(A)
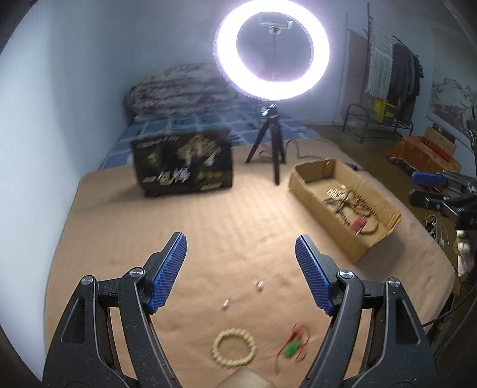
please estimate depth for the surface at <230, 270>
28.5 centimeters

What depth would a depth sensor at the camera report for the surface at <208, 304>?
23.6 centimeters

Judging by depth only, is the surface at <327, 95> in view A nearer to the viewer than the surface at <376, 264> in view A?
no

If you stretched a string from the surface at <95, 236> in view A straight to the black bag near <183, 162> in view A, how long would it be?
27.2 centimeters

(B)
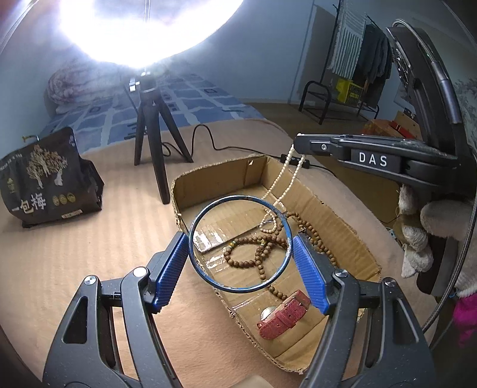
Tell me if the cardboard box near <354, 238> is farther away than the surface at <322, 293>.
yes

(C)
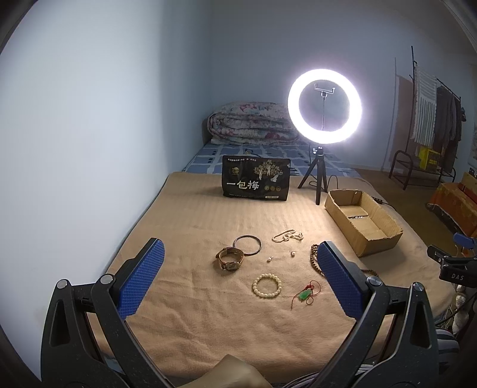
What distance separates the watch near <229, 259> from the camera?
40.5 centimeters

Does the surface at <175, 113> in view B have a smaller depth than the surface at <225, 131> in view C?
yes

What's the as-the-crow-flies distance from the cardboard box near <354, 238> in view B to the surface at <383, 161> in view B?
16.5 centimeters

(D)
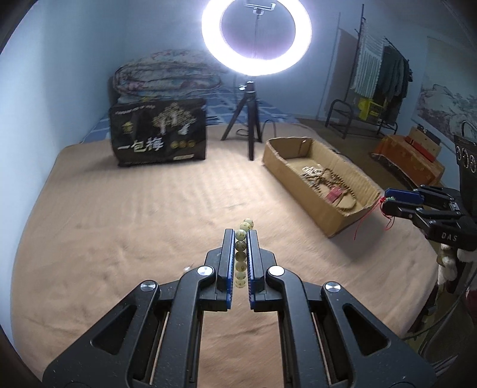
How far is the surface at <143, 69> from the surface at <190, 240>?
105.9 centimeters

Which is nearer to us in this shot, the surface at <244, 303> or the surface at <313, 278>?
the surface at <244, 303>

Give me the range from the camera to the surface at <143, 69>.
79.7 centimeters

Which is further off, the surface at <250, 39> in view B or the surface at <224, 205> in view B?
the surface at <250, 39> in view B

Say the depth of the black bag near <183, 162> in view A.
40.4 centimeters

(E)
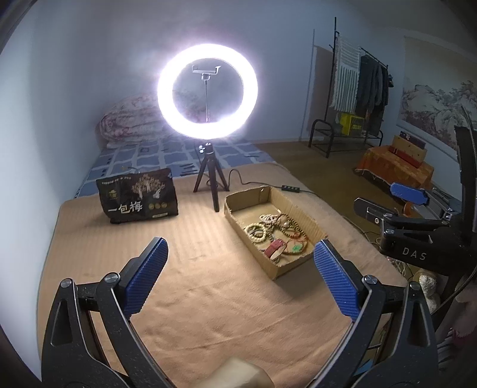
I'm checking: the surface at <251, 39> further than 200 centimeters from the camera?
no

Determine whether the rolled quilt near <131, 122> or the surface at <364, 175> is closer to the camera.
the rolled quilt near <131, 122>

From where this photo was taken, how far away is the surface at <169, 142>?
109.2 centimeters

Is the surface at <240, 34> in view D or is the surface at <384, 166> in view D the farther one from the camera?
the surface at <384, 166> in view D

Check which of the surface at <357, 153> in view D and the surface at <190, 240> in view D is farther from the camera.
the surface at <357, 153> in view D

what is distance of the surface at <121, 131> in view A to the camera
86.5 centimeters

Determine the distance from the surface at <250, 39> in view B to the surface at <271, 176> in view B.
159.2 centimeters

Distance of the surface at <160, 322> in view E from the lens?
26.0 centimeters

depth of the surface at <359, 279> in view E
6.9 centimeters

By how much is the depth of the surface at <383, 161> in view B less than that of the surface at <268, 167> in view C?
54.0 centimeters

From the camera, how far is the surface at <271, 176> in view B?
30.4 centimeters

